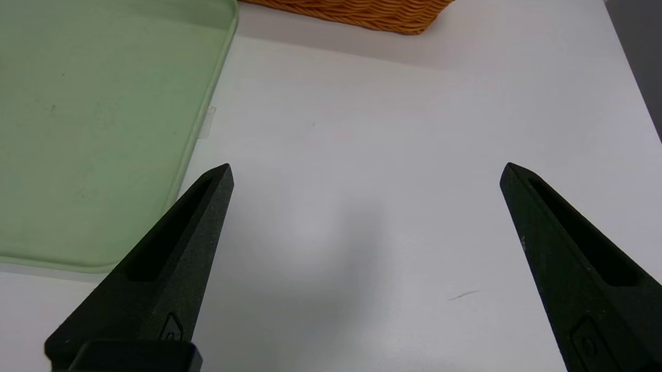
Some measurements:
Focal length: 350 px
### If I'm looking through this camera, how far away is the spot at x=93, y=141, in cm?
roughly 24.7 centimetres

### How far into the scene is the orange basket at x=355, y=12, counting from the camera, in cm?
roughly 32.4 centimetres

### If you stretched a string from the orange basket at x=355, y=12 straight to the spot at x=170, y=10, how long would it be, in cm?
roughly 16.6 centimetres

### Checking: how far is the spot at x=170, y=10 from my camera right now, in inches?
roughly 12.4 inches

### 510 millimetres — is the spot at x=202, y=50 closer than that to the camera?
yep

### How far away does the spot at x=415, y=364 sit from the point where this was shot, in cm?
roughly 20.5 centimetres

